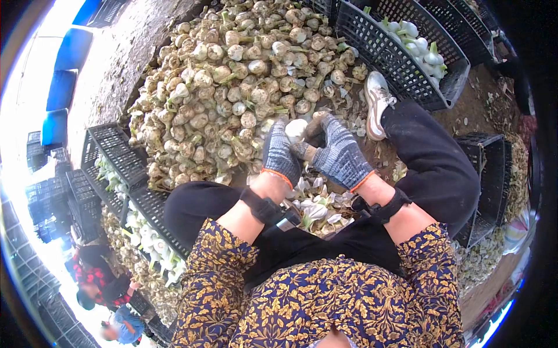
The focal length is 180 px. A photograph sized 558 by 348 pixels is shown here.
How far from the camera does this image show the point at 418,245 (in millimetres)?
178

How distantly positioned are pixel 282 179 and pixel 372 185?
132 millimetres

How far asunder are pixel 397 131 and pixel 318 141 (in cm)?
25.8

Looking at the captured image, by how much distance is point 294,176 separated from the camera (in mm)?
277

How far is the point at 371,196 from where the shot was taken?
225 mm

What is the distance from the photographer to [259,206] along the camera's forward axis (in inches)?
10.26

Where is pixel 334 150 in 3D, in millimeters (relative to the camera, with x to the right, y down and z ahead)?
(93, -33, 240)

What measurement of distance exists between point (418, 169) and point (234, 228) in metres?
0.362

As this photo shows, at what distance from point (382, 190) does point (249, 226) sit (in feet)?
0.668

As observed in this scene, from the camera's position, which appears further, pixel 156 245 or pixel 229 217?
pixel 156 245

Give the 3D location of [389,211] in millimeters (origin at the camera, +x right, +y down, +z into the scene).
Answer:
(175, 55, 213)

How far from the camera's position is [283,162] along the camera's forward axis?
0.261m

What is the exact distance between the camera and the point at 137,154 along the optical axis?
74.0cm

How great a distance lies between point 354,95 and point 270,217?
532 millimetres

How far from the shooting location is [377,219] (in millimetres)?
233

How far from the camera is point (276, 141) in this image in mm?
268

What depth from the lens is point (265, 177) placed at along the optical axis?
265 mm

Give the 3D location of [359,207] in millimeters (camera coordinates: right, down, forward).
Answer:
(160, 61, 287)

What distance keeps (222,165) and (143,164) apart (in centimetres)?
48.4
